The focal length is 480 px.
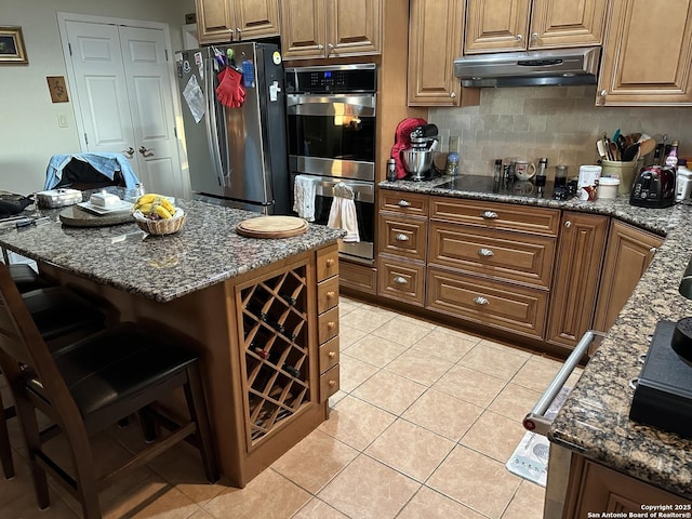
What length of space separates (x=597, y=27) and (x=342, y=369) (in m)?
2.20

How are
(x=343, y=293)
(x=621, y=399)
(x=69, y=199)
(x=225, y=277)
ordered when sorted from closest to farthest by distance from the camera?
(x=621, y=399) < (x=225, y=277) < (x=69, y=199) < (x=343, y=293)

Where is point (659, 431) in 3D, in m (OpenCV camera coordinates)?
(0.52, 0.29, 0.81)

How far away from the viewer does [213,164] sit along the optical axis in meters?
3.74

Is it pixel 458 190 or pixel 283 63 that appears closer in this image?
pixel 458 190

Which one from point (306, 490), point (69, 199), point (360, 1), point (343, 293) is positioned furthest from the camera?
point (343, 293)

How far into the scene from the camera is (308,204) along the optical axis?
11.4 ft

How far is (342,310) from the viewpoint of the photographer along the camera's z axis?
3.42m

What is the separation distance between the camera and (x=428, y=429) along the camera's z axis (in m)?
2.18

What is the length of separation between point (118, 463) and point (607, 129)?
306cm

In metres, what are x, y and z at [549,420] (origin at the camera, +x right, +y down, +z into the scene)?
(0.40, 0.32, 0.95)

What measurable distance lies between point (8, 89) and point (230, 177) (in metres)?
1.88

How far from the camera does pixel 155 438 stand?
6.85ft

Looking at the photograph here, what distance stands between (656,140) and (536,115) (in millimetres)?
682

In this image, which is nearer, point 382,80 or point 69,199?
point 69,199

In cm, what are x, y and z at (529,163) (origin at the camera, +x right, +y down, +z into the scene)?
(117, -61, 308)

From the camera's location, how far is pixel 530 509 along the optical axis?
1.74m

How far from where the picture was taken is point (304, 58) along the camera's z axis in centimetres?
327

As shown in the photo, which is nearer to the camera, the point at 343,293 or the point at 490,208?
the point at 490,208

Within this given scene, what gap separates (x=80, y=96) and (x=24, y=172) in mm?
805

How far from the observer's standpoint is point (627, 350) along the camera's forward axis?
105 cm

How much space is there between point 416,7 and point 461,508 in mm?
2740

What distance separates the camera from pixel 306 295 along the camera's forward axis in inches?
76.9
